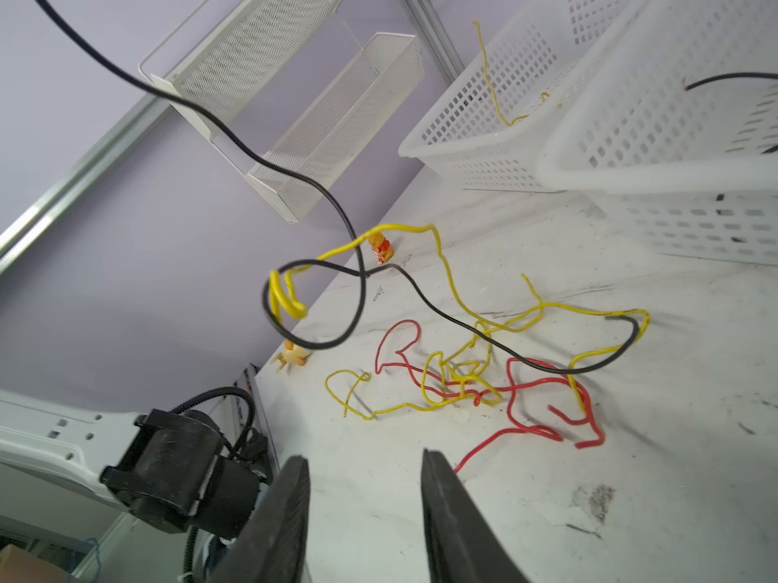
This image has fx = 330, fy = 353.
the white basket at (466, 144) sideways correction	112 millimetres to the right
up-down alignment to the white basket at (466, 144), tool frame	54 millimetres up
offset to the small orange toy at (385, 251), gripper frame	43 millimetres to the right / 108 millimetres down / 427 millimetres forward
